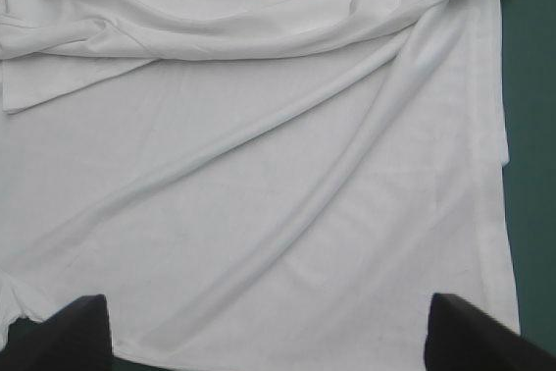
### Is the T-shirt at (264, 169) less than 20 cm away from the gripper tips or not? (yes/no)
no

